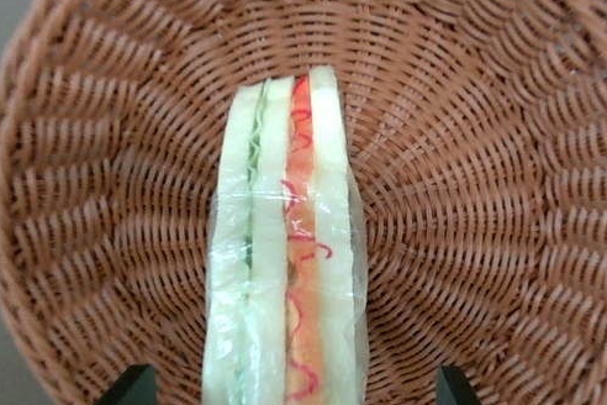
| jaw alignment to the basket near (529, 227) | Right: 11.1 centimeters; up: 3.5 centimeters. |
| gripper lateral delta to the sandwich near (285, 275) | Left: 0.4 centimeters. |
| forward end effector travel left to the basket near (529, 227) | 8.3 centimeters. |
